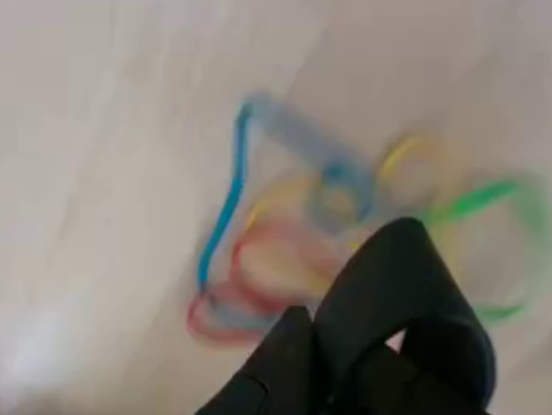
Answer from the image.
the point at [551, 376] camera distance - 21.6 centimetres.
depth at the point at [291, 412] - 6.2 centimetres.
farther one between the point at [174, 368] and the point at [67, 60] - The point at [174, 368].
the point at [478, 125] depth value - 17.5 centimetres.
